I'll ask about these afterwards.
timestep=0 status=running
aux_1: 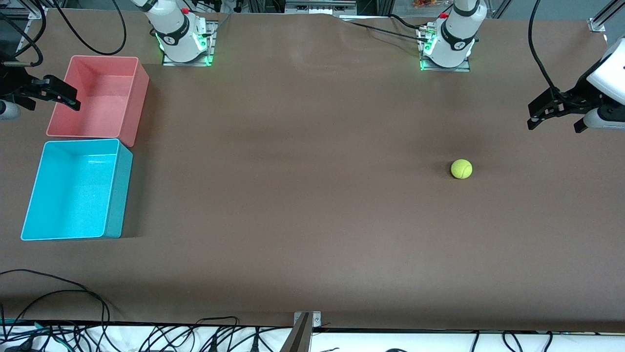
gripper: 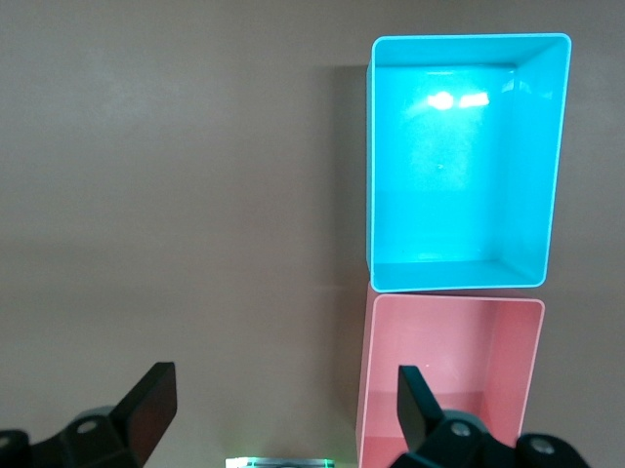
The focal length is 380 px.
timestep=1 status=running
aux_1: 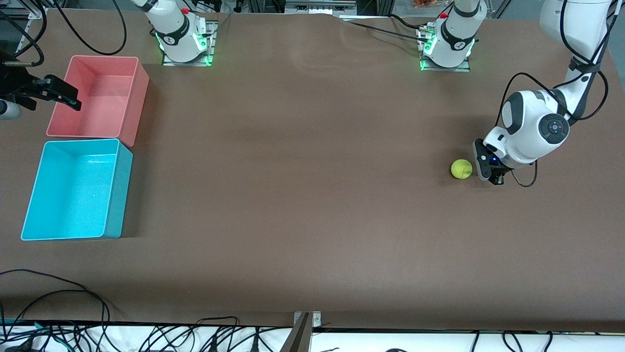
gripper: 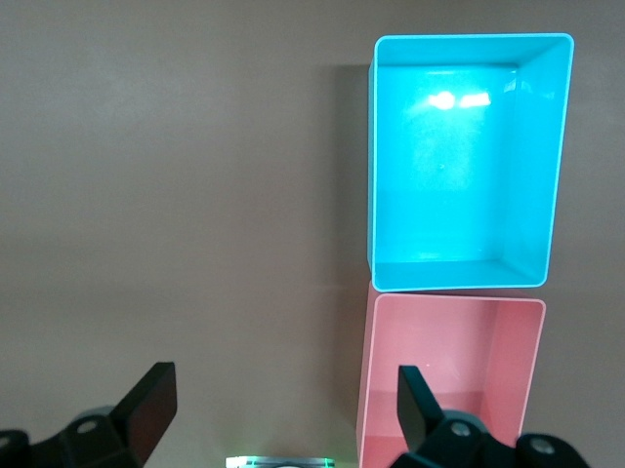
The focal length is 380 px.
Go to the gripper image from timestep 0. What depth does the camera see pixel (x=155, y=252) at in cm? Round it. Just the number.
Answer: 55
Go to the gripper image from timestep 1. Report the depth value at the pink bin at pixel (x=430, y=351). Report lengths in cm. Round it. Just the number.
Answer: 60
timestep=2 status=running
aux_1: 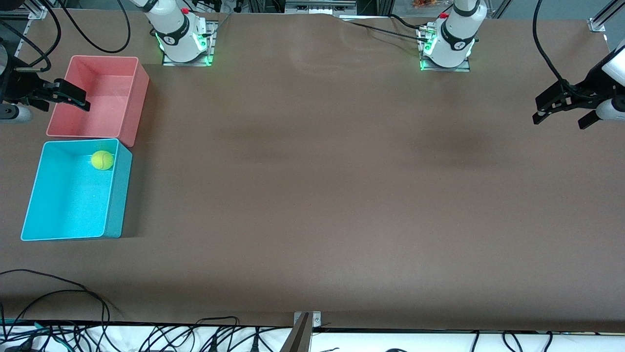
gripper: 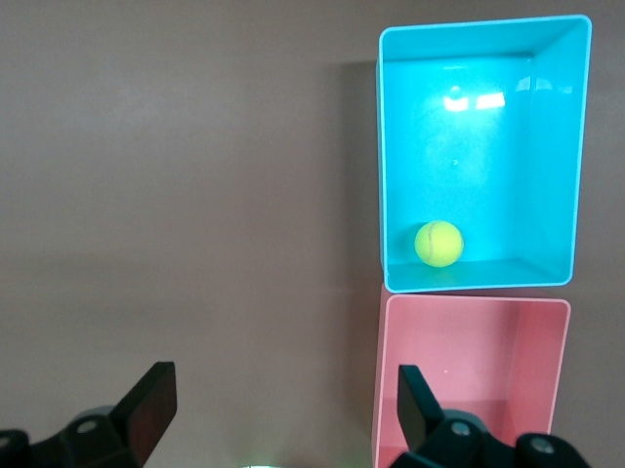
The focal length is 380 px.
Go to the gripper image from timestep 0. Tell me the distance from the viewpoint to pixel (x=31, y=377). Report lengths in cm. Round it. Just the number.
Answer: 59
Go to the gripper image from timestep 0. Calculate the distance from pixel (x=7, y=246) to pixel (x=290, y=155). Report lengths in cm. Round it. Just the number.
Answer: 43
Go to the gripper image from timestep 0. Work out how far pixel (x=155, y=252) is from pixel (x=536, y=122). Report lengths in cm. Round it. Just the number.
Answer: 55
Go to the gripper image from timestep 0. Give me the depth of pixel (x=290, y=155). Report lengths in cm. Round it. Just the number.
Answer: 53
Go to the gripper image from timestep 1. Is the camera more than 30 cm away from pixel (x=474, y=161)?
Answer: yes
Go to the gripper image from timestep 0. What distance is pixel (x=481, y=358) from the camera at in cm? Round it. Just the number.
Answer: 60
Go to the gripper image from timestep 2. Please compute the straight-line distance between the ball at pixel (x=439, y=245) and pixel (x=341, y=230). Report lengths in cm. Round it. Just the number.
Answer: 13
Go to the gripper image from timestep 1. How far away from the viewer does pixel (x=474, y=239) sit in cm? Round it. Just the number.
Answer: 56
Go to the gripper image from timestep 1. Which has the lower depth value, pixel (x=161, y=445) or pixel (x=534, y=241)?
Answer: pixel (x=534, y=241)
